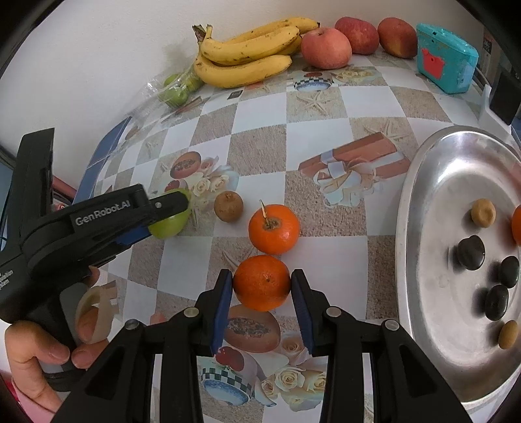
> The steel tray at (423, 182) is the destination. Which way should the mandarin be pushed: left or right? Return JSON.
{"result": "right"}
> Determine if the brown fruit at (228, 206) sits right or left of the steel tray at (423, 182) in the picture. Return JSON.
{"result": "left"}
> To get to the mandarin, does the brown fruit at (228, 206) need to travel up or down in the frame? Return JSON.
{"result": "down"}
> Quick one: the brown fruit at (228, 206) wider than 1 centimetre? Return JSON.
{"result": true}
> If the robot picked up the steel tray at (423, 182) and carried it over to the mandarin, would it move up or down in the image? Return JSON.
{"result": "down"}
